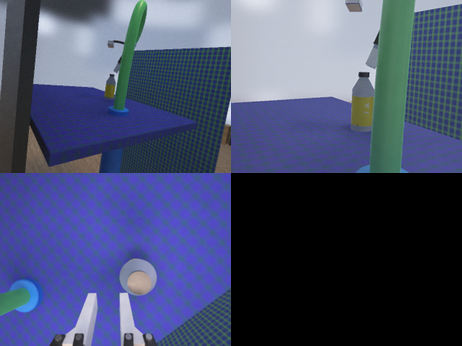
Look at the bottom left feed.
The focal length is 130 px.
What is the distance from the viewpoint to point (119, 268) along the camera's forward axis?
12.55 inches

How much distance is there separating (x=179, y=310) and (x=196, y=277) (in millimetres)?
90

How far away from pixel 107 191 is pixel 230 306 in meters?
0.845

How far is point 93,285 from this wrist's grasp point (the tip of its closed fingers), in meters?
0.188

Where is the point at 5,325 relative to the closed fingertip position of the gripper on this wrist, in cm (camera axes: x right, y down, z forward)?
(-31.2, 14.6, 21.9)

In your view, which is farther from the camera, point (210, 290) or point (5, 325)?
point (5, 325)

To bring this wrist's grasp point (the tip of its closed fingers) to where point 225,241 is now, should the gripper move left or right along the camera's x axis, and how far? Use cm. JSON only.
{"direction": "right", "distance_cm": 25.8}

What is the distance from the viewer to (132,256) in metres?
0.314

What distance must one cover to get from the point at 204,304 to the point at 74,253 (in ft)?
1.128

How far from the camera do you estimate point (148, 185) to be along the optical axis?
12.07 inches

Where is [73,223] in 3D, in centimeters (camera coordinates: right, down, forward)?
(-11.1, -9.5, 33.4)

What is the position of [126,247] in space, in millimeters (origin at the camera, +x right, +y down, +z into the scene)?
(27, -30, 316)

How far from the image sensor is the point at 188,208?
0.967 ft

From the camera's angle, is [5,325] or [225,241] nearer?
[225,241]

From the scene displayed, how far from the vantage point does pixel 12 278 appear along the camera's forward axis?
1.187ft

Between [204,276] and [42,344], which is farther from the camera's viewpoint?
[42,344]

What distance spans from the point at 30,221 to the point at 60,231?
9.4 cm

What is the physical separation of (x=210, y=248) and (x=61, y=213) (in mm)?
382

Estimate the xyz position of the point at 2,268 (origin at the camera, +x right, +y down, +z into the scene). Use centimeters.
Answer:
(-33.0, 2.6, 36.6)

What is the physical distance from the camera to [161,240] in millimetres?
304

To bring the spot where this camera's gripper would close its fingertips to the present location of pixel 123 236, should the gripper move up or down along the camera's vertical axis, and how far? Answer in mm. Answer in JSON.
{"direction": "up", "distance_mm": 109}

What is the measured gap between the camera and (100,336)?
328mm

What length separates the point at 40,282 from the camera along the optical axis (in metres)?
0.350

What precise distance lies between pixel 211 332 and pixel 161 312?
0.542m

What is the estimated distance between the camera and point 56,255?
13.47 inches
